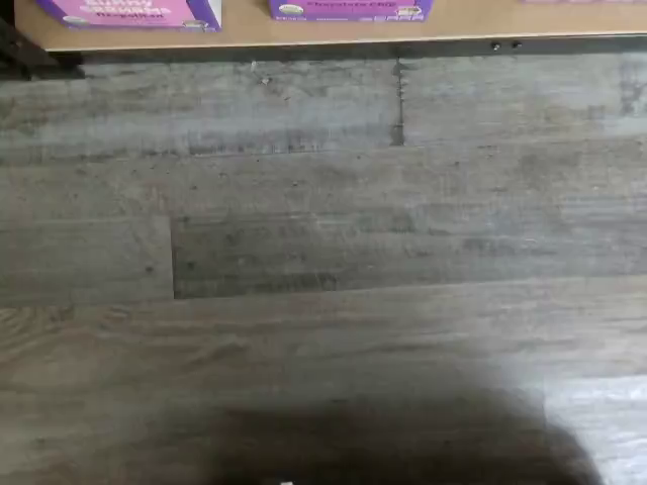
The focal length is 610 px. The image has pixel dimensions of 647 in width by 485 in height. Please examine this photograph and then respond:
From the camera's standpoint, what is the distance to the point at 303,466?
61.4 cm

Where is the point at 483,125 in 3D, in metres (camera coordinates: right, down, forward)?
(0.154, -0.130, 0.622)

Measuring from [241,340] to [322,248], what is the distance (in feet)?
0.410

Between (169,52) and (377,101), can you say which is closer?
(169,52)

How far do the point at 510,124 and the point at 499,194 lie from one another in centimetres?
7.2

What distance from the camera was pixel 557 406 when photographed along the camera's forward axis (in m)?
0.613

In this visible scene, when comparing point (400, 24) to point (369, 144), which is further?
point (369, 144)

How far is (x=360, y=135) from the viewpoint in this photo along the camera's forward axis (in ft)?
2.040

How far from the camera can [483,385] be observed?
614 mm

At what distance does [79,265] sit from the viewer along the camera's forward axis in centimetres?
62.1

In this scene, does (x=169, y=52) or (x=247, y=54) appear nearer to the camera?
(x=169, y=52)

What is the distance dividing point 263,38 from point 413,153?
0.185m

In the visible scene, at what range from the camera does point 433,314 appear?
0.616 metres

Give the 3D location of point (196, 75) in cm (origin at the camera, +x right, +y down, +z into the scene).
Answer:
(-13.8, -18.2, 62.5)

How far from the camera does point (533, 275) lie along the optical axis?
61.7 centimetres

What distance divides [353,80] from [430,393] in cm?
32.7

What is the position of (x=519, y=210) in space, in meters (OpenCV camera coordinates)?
(0.190, -0.043, 0.620)

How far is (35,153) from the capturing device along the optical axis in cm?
62.4

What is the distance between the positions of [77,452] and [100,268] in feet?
0.610

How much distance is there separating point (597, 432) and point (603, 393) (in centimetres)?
3.9

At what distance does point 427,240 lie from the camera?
24.35 inches
